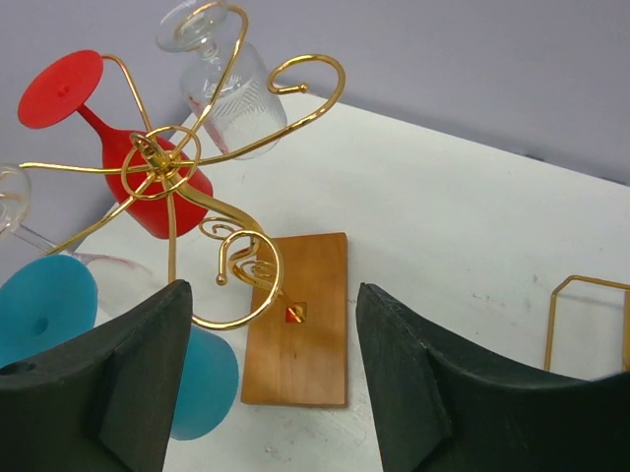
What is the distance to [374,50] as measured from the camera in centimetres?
58.2

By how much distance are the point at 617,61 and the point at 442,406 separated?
47.4 cm

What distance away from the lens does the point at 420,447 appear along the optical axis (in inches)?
3.37

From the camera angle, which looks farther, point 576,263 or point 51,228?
point 51,228

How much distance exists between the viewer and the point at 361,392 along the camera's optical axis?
0.48 meters

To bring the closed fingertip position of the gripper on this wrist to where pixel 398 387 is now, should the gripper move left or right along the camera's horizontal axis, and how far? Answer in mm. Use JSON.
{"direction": "right", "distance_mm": 34}

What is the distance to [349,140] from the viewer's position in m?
0.66

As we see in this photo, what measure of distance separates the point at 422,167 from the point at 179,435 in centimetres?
45.5

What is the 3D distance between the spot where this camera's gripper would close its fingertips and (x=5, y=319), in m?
0.16

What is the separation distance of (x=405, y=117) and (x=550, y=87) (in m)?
0.22

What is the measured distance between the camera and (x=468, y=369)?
0.07m

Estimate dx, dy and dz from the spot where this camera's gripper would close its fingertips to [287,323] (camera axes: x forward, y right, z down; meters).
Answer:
(0.367, -0.019, 0.087)

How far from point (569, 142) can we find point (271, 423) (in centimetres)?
48.3

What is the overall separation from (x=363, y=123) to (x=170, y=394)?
1.970 ft

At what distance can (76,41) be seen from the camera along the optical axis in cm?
57.6

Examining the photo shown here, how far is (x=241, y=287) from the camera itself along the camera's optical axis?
576 mm

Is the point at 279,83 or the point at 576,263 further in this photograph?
the point at 279,83

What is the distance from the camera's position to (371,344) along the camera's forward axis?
0.13 meters

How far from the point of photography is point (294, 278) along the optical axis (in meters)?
0.54

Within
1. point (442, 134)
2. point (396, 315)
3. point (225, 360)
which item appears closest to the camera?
point (396, 315)

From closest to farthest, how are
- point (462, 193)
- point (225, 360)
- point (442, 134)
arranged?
1. point (225, 360)
2. point (462, 193)
3. point (442, 134)

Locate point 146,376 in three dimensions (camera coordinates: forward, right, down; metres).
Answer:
(0.096, -0.039, 0.032)

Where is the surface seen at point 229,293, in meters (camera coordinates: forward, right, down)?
(0.575, -0.116, 0.078)

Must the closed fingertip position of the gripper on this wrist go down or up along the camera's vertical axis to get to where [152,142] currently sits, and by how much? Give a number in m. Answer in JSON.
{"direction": "up", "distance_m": 0.075}

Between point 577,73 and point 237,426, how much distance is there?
526 millimetres

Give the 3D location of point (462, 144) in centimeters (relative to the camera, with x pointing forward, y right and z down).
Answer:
(60.6, 20.2, -12.7)
